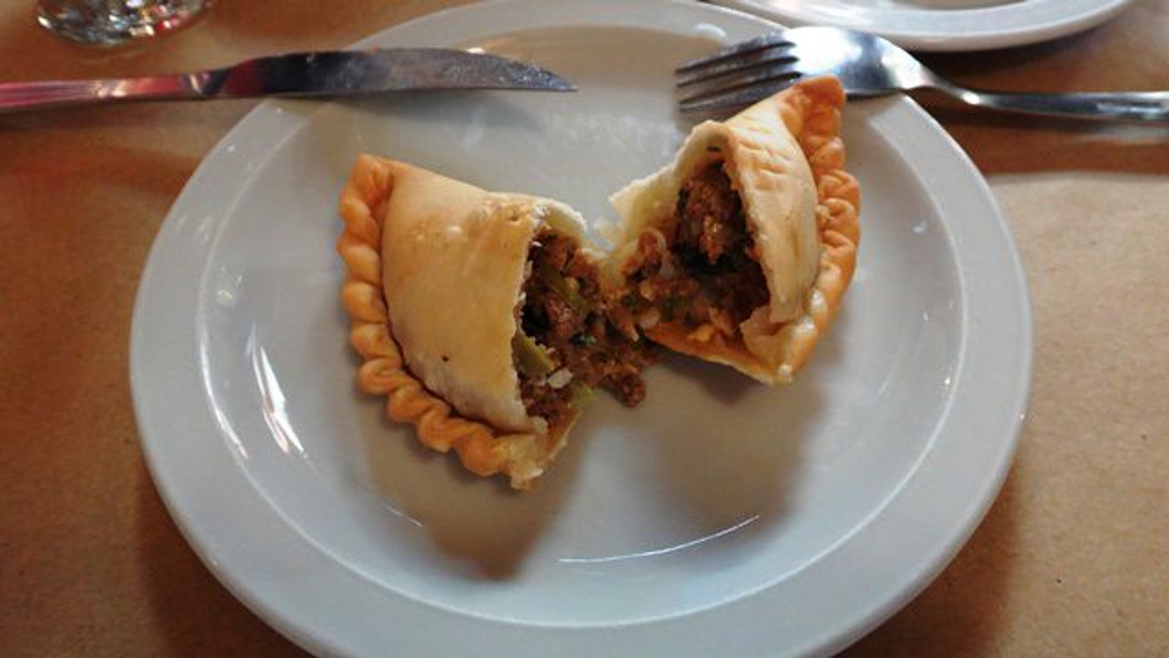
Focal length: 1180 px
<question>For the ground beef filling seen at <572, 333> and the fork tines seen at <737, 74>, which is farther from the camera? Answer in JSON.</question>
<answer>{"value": "fork tines"}</answer>
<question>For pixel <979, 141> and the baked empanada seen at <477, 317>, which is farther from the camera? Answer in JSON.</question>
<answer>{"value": "pixel <979, 141>"}</answer>
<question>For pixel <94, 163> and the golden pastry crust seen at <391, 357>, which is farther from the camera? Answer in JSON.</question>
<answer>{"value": "pixel <94, 163>"}</answer>
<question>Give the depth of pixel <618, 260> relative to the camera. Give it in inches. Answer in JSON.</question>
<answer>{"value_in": 12.9}</answer>
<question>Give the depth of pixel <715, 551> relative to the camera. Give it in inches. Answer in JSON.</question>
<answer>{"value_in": 11.1}</answer>
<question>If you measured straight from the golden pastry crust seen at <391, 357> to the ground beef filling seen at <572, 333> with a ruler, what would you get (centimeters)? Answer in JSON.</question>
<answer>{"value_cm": 4.7}</answer>
